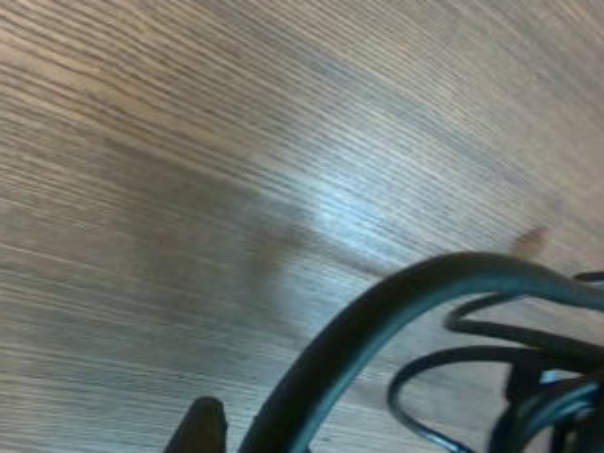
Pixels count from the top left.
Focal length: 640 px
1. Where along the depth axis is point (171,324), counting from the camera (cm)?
24.7 centimeters
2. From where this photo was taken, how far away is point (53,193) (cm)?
20.4 centimeters
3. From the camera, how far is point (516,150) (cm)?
32.2 centimeters
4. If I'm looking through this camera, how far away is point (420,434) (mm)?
361 millimeters
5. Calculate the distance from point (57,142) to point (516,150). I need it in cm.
22.2 centimeters
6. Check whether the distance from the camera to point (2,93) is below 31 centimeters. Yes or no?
yes
